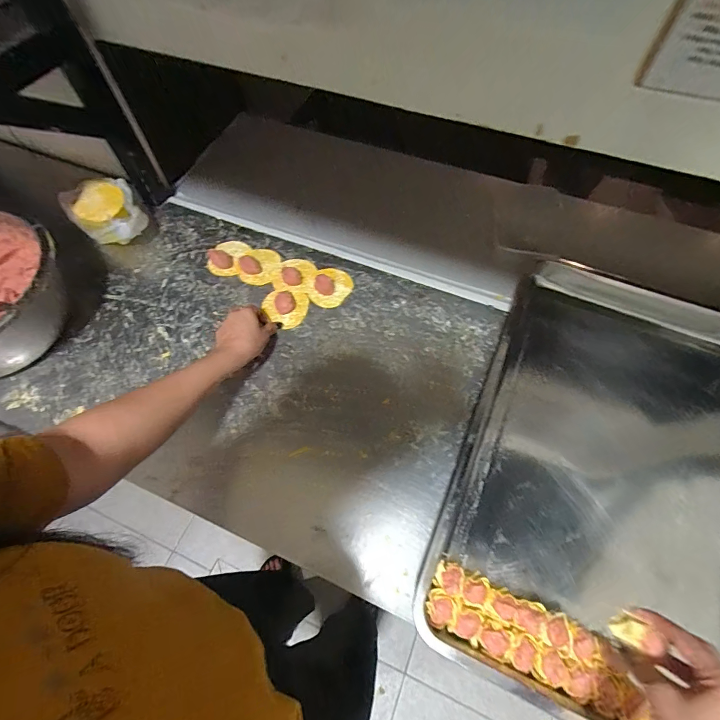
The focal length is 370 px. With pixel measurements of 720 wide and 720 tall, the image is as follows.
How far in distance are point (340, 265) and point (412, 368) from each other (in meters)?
0.241

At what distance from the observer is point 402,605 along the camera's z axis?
17.79 inches

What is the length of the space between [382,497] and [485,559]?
14.6cm

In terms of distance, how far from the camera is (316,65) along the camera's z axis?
2.054 feet

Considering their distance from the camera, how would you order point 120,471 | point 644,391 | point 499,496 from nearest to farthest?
1. point 120,471
2. point 499,496
3. point 644,391

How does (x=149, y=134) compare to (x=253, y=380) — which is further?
(x=149, y=134)

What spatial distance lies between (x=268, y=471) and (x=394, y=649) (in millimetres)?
903

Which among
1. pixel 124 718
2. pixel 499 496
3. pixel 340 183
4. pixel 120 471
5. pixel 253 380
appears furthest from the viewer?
pixel 340 183

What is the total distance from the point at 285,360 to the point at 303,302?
0.371 ft

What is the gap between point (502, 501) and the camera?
1.648ft

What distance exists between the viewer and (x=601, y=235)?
2.517ft

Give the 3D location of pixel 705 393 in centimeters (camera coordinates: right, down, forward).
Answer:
(56.7, 5.5, 61.6)

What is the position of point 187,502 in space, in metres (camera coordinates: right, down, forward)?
(-0.234, 0.194, 0.510)

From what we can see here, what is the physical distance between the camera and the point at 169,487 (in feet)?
1.704

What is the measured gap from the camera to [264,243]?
718mm

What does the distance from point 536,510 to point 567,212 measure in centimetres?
57.5

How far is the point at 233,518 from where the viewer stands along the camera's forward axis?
0.499 meters

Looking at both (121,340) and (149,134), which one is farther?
(149,134)

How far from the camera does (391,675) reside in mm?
1051

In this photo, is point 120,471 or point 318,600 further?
point 318,600

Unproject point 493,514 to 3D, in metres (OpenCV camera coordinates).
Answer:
(0.176, 0.204, 0.495)

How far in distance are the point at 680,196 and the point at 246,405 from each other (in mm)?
855

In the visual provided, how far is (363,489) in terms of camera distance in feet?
1.672
